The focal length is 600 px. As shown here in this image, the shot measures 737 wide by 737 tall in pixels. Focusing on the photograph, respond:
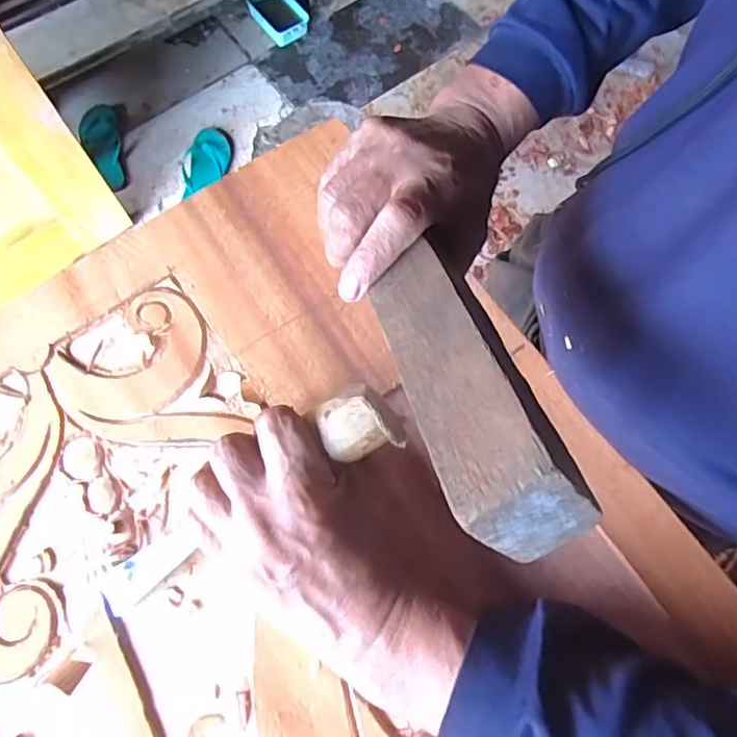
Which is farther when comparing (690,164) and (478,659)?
(478,659)

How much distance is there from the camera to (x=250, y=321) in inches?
16.64

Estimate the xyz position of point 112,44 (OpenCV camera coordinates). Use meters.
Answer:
(-0.587, -0.745, 1.261)

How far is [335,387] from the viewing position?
1.360ft

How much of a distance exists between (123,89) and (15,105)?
0.548m

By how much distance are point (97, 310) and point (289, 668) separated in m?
0.264

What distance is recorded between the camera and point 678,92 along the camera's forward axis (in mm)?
282

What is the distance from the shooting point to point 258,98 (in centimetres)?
151.3

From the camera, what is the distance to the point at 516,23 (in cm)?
35.9

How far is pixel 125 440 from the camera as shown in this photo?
403mm

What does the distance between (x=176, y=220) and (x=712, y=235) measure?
35.0 cm

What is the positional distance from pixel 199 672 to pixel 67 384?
0.199 metres

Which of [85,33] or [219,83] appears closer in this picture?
[85,33]

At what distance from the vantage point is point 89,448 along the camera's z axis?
399 millimetres

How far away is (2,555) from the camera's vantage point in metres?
0.381

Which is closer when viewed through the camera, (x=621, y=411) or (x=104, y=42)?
(x=621, y=411)

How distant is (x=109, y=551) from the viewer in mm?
383

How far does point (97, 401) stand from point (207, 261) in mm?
122

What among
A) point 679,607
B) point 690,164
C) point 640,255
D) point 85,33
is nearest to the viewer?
point 690,164

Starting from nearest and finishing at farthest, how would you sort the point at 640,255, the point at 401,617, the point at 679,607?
the point at 640,255
the point at 401,617
the point at 679,607

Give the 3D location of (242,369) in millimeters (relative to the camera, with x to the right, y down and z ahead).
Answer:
(-89, -3, 416)

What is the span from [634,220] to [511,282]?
0.334 metres

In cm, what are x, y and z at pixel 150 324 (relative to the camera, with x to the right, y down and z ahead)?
(-15.6, -3.4, 42.0)
